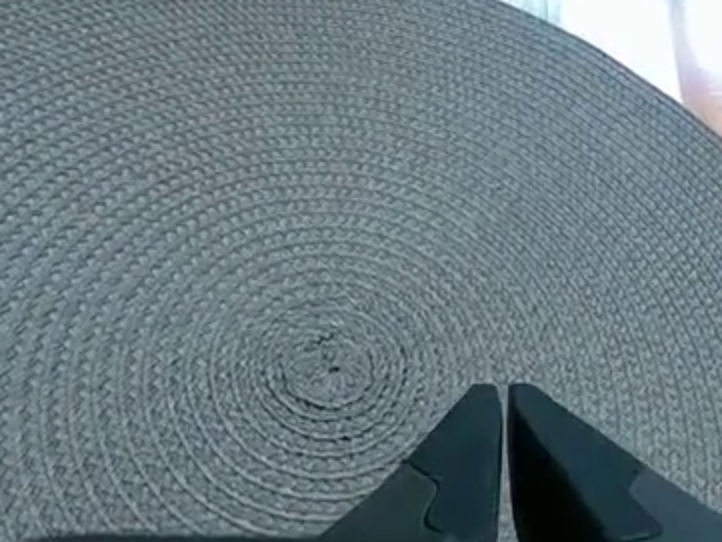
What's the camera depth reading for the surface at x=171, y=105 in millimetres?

~222 millimeters

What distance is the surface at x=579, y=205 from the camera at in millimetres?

~219 millimeters

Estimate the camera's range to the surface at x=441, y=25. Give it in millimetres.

~266 millimeters

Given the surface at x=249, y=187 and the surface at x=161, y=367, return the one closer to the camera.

the surface at x=161, y=367

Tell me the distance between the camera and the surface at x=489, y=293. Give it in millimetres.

~195 millimeters

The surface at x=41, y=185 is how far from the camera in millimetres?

~197 millimeters

